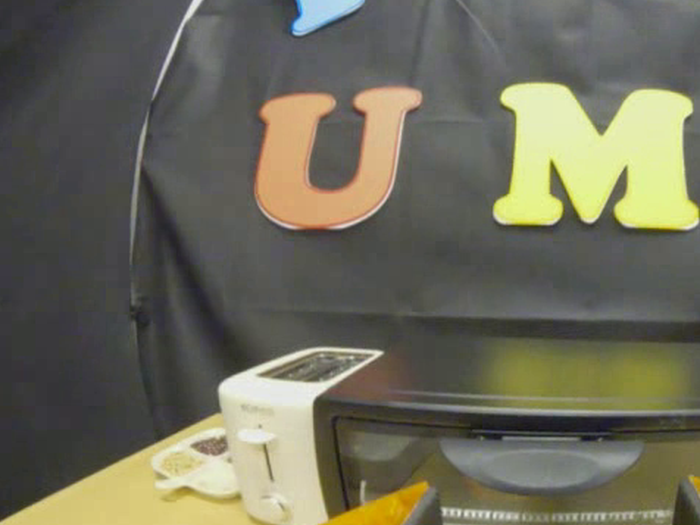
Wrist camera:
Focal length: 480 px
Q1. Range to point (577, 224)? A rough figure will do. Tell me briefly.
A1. The depth of point (577, 224) is 27 inches.

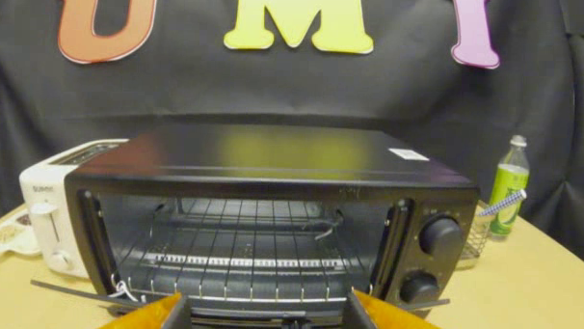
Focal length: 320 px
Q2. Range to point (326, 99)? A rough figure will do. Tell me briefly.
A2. The depth of point (326, 99) is 24 inches.

